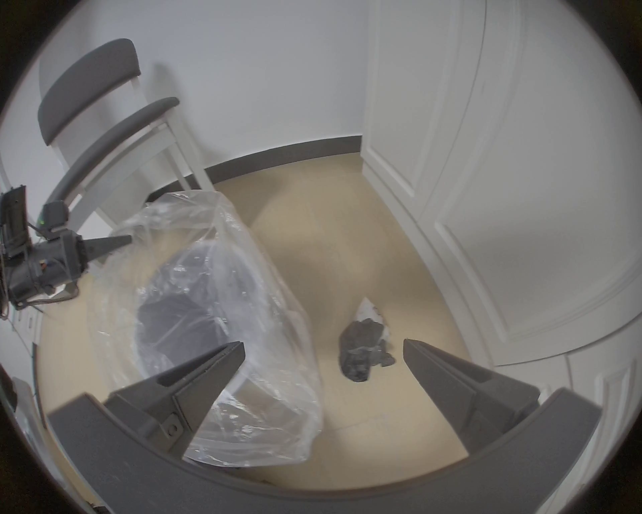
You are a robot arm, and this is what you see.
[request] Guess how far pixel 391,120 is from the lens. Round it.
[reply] 15 inches
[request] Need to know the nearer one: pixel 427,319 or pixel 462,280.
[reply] pixel 462,280
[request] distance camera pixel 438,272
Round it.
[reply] 16 inches
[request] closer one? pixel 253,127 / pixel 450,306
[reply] pixel 450,306
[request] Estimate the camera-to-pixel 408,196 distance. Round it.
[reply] 17 inches
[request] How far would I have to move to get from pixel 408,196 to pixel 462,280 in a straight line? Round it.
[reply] 10 inches
